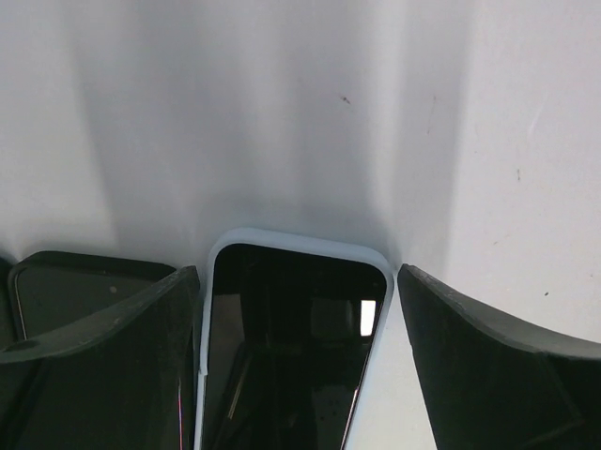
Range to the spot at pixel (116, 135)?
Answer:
140 millimeters
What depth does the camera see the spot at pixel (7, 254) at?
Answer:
158 millimeters
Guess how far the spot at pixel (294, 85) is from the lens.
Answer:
132 millimeters
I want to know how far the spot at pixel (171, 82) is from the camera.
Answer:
133 millimeters
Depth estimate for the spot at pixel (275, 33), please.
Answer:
126 millimeters
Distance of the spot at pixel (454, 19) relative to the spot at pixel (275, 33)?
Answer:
61 millimeters
